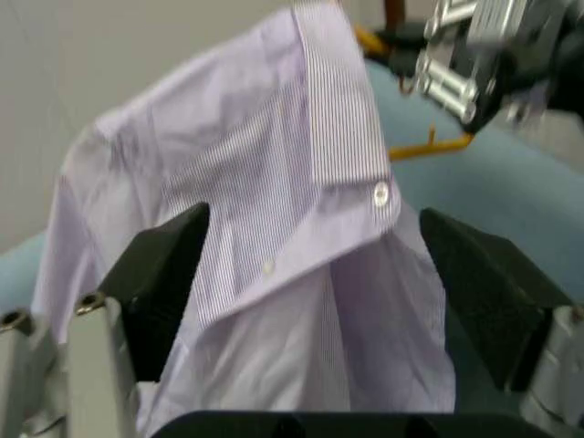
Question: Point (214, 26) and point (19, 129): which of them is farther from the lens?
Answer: Point (214, 26)

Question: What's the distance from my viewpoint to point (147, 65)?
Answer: ~59.0 cm

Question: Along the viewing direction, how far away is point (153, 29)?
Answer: ~58.1 cm

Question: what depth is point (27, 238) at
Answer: ~55.0 cm

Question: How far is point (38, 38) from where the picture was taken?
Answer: ~50.7 cm

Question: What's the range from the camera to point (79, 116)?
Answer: ~55.7 cm

